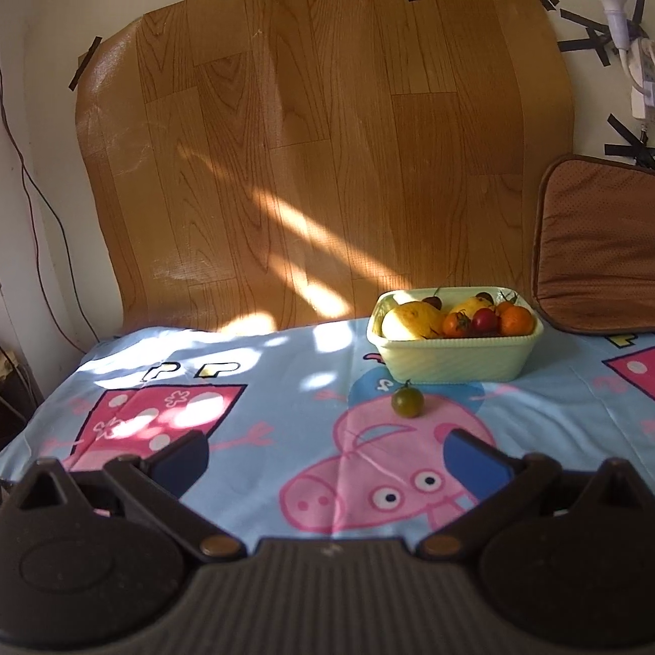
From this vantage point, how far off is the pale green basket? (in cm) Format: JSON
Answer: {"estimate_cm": 33.2}
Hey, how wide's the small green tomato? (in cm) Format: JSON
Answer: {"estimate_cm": 3.0}
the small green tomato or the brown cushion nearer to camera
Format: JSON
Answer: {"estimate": "small green tomato"}
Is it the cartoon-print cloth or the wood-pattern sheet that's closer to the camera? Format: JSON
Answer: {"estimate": "cartoon-print cloth"}
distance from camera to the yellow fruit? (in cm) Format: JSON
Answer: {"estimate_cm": 36.5}
